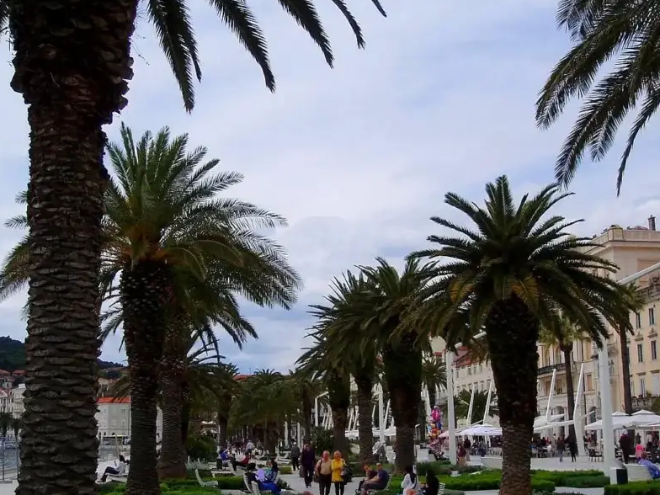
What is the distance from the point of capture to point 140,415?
1983 centimetres

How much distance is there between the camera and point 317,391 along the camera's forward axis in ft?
226

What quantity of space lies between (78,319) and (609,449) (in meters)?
21.6

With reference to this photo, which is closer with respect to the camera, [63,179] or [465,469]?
[63,179]

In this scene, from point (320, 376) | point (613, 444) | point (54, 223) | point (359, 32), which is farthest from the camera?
point (320, 376)

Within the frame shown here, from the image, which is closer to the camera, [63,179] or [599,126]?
[63,179]

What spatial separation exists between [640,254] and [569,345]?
93.6 ft

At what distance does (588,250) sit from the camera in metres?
71.6

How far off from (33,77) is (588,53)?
8764 mm

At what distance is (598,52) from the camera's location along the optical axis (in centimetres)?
1355

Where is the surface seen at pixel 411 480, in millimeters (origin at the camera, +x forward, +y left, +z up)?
(19576, -1851, -5306)

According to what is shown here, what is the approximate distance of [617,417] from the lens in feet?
150

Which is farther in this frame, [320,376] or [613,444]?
[320,376]

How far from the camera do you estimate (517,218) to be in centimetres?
2011

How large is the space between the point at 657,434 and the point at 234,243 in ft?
155

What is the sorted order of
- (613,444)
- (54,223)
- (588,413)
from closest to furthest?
1. (54,223)
2. (613,444)
3. (588,413)

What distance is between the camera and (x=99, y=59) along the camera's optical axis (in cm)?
834

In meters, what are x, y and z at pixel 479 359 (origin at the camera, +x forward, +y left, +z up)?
(28.38, -4.92, -3.68)

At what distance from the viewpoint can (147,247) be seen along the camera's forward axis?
19.2 m

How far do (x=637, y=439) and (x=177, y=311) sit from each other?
46.0 metres

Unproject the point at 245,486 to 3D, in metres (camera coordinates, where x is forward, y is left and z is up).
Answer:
(27.56, 2.72, -7.66)

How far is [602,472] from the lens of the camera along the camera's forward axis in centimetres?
3045

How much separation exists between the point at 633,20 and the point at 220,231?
1093 centimetres
